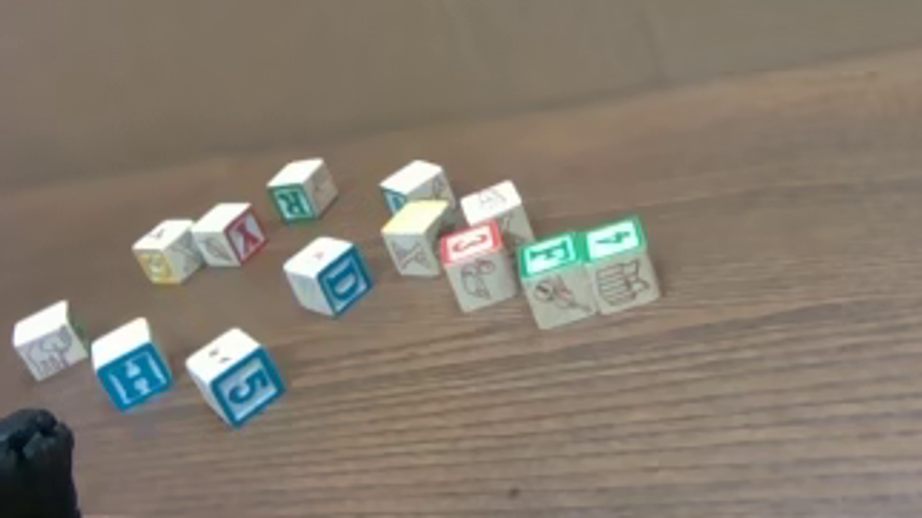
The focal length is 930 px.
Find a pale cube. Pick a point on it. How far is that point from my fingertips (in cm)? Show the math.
Where the fingertips would meet: at (556, 465), depth ≈ 9.5 cm
Pale cube: at (473, 256), depth ≈ 46.3 cm
Forward = object depth - fingertip depth = 46.3 - 9.5 = 36.8 cm
Right of the fingertips ≈ -4.2 cm
Down from the fingertips ≈ 3.1 cm
Straight-line distance = sqrt(forward^2 + right^2 + down^2) = sqrt(36.8^2 + (-4.2)^2 + 3.1^2) = 37.2 cm
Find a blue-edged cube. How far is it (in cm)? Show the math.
Position in the image: (233, 367)
Opposite edges: (212, 341), (260, 412)
Apparent size = sqrt((260 - 212)^2 + (412 - 341)^2) = 86 px
True size ≈ 4.2 cm
Distance = focal length * true size / apparent size = 930 * 4.2 / 86 = 45.4 cm
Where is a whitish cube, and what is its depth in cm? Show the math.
Position in the image: (327, 276)
Opposite edges: (296, 293), (363, 259)
Apparent size = sqrt((363 - 296)^2 + (293 - 259)^2) = 75 px
True size ≈ 4.0 cm
Distance = focal length * true size / apparent size = 930 * 4.0 / 75 = 49.6 cm
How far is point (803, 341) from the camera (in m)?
0.38
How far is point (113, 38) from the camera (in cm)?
80.0
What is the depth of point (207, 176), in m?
0.77
